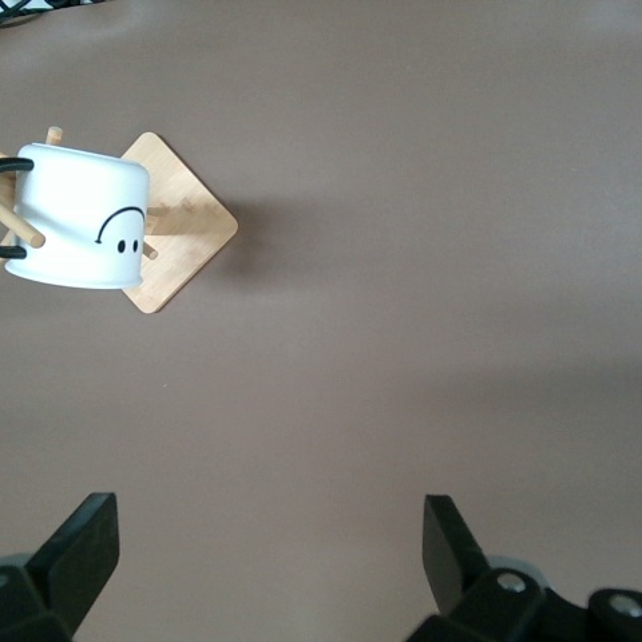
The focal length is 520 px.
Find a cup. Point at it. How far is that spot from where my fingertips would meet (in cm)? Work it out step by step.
Where the fingertips would meet: pixel (271, 522), depth ≈ 16.4 cm
Cup: pixel (83, 199), depth ≈ 33.7 cm
Ahead = object depth − fingertip depth = 33.7 − 16.4 = 17.3 cm
Right of the fingertips ≈ -13.4 cm
Down from the fingertips ≈ -14.5 cm
Total distance = √(ahead² + right² + down²) = √(17.3² + (-13.4)² + (-14.5)²) = 26.3 cm
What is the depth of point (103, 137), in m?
0.629
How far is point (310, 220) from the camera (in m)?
0.604
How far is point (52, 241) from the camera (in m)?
0.338
